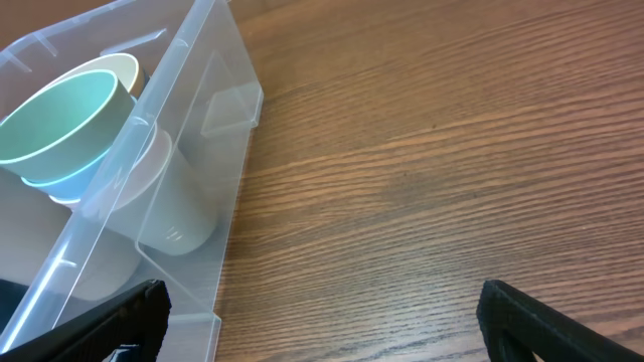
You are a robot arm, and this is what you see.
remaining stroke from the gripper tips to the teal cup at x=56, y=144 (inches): 3.0
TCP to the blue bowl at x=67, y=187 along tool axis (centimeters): 8.2
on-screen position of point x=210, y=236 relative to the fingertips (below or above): above
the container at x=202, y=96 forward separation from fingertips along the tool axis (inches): 6.8
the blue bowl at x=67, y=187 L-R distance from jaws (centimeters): 13.4 to the left
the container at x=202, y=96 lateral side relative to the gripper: left
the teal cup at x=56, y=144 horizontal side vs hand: left
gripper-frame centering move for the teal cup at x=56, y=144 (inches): 5.0 to the left and 0.9 up
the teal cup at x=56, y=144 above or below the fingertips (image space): above
